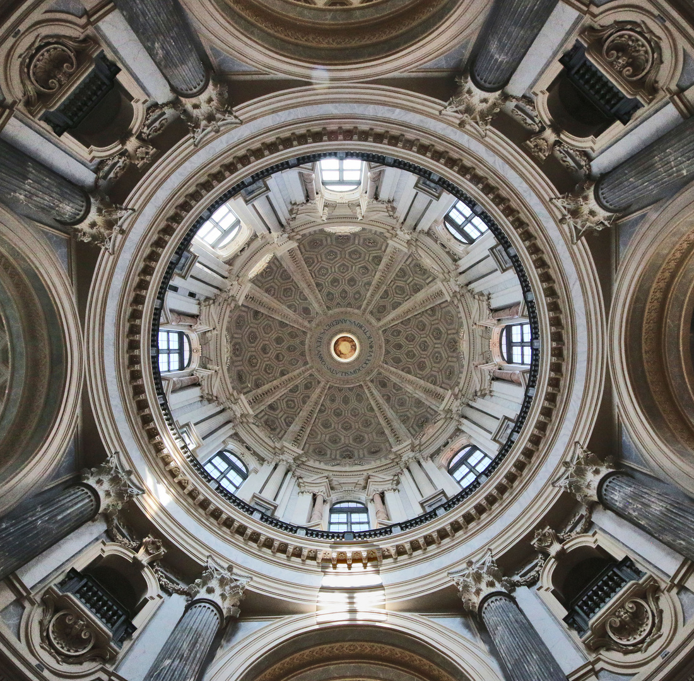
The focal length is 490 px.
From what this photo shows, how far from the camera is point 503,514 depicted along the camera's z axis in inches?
680

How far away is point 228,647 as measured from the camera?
14.7 metres

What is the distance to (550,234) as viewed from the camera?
15.8 metres

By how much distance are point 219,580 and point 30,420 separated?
7538 mm

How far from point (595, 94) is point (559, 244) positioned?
4.35 m

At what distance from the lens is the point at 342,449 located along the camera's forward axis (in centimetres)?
3316

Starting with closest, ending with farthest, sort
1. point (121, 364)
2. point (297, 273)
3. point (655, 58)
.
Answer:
1. point (655, 58)
2. point (121, 364)
3. point (297, 273)

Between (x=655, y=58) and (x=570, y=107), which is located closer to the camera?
(x=655, y=58)

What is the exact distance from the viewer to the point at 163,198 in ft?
52.7

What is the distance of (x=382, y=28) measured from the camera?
572 inches

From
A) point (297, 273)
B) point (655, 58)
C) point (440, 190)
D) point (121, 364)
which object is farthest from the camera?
point (297, 273)

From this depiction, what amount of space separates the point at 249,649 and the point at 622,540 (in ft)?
36.8

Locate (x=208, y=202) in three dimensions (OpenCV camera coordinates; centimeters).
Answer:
(-480, -480, 1695)

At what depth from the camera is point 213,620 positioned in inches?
571

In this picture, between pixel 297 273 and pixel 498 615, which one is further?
pixel 297 273

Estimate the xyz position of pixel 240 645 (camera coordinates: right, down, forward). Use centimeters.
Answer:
(-322, 918, 1471)

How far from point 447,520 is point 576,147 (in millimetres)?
13260

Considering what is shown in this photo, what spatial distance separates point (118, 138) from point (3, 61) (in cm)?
342

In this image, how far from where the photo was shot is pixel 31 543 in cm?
1191

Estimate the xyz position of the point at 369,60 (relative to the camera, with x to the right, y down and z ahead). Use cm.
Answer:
(67, -844, 1471)

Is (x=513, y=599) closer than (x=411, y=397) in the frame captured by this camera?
Yes

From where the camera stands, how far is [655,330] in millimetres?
14430

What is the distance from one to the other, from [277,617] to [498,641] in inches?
273
